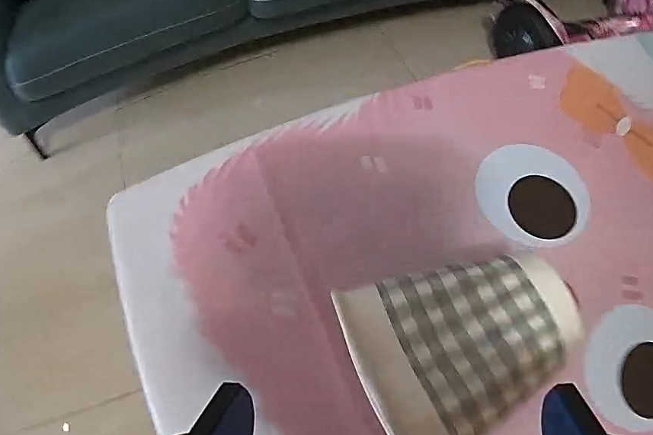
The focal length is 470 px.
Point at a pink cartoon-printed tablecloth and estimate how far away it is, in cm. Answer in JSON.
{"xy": [318, 228], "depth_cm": 24.0}
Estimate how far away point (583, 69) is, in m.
0.301
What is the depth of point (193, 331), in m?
0.215
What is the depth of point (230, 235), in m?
0.236
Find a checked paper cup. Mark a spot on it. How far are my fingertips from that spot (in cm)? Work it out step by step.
Where the fingertips would meet: pixel (391, 393), depth ≈ 13.1 cm
Checked paper cup: pixel (463, 350), depth ≈ 16.8 cm
Ahead = object depth - fingertip depth = 16.8 - 13.1 = 3.7 cm
Right of the fingertips ≈ 2.6 cm
Down from the fingertips ≈ -0.6 cm
Straight-line distance = sqrt(ahead^2 + right^2 + down^2) = sqrt(3.7^2 + 2.6^2 + (-0.6)^2) = 4.6 cm
